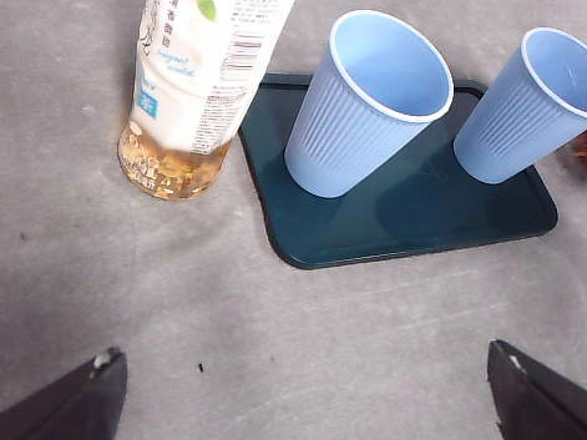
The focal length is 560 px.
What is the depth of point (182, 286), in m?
0.336
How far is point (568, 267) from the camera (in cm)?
47.4
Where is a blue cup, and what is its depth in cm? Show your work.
Pixel: (536, 117)
Edge pixels: (504, 67), (555, 149)
Size in pixels = sqrt((555 - 504)^2 + (149 - 67)^2) = 97 px
Physical size: about 7.2 cm
Depth = focal length * physical size / size in pixels = 560 * 7.2 / 97 = 41.6 cm
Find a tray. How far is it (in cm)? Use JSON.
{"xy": [419, 205], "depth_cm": 43.5}
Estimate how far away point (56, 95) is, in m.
0.363
